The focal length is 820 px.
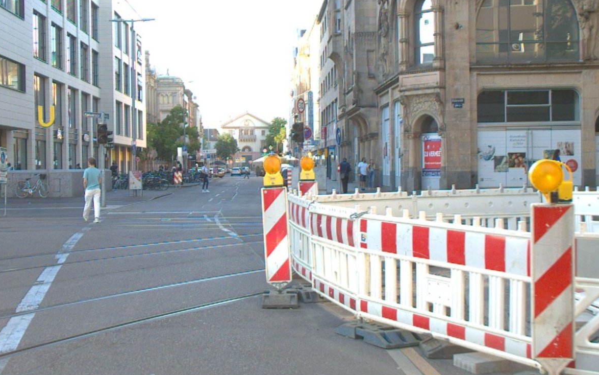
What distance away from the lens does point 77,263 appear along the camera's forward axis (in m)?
12.7

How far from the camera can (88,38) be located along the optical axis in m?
76.3

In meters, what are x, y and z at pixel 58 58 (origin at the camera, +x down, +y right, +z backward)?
(-10.15, -19.96, -66.97)

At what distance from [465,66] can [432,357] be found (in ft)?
97.0

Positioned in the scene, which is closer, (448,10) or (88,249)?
(88,249)

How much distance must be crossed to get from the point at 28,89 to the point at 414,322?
160 feet

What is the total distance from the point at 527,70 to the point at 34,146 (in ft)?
118

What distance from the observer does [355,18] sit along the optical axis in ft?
152

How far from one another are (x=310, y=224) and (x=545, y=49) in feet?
92.2

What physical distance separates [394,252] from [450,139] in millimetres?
28514

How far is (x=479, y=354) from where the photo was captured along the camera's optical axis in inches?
248

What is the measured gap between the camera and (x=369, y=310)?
751cm

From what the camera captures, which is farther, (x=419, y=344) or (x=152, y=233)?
(x=152, y=233)

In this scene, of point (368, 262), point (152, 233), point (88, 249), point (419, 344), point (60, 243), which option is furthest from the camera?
point (152, 233)

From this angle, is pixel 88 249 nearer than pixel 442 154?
Yes

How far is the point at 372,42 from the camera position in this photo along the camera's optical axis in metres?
46.4

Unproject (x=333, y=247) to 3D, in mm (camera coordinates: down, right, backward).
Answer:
(623, 370, -9010)

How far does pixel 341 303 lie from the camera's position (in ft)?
29.6

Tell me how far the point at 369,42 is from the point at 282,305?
127 feet

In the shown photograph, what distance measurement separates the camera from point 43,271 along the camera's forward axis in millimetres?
11585

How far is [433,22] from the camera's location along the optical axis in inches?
1380

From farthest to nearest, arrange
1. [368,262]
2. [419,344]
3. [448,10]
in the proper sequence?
[448,10] → [368,262] → [419,344]

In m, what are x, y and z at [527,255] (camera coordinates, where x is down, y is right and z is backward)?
(0.46, 1.62, -6.01)
